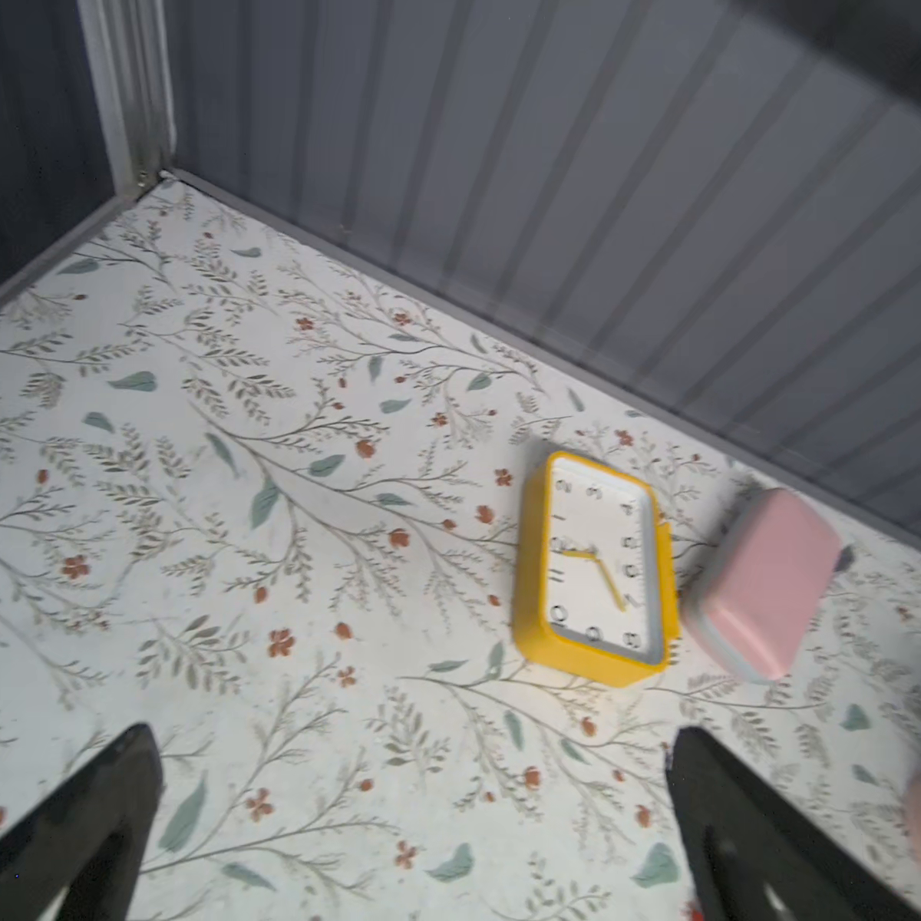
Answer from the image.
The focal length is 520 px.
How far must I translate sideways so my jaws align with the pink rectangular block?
Right by 10.4 inches.
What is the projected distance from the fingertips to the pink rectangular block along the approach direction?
9.8 inches.
